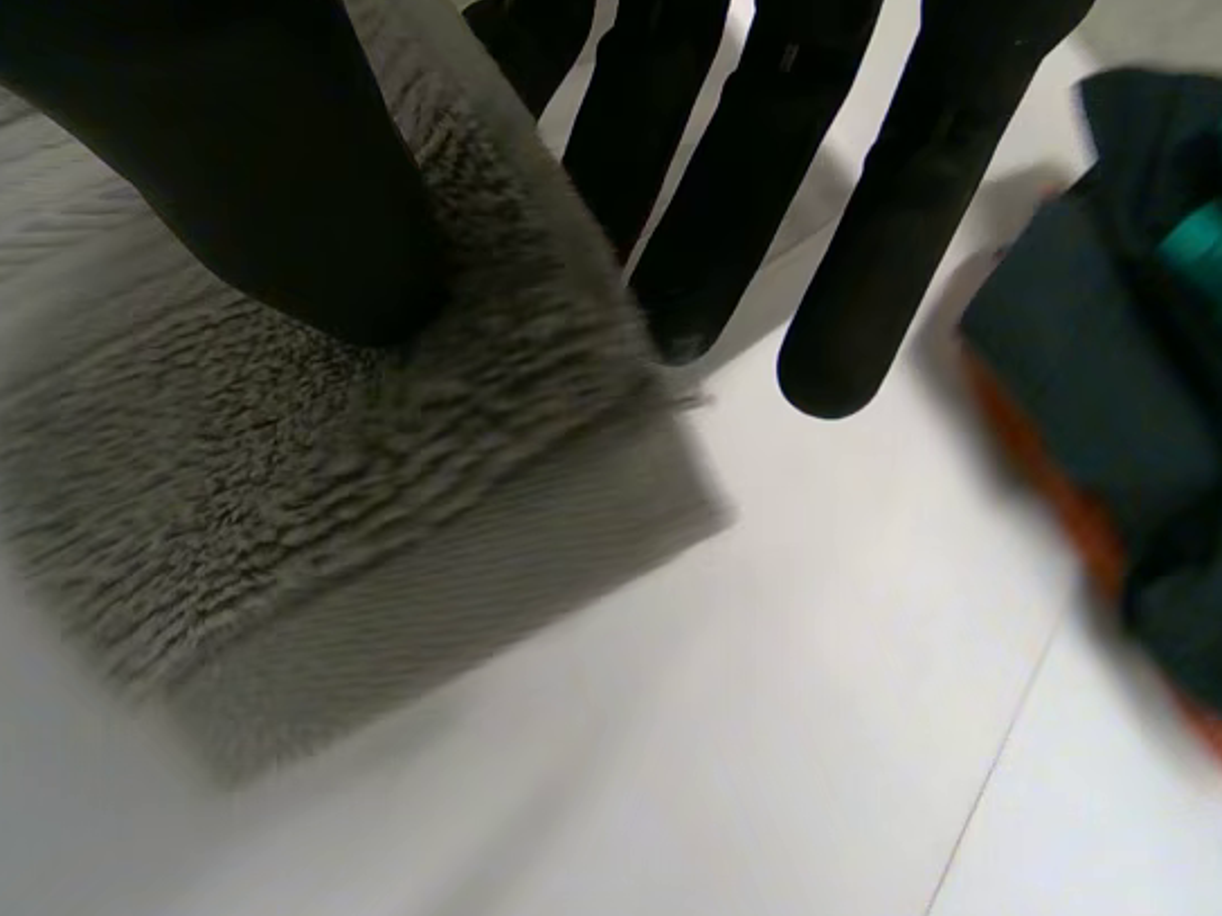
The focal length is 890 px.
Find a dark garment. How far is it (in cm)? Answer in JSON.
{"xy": [1153, 417], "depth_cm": 26.3}
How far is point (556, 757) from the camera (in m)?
0.186
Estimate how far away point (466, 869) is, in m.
0.167
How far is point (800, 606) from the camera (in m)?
0.239
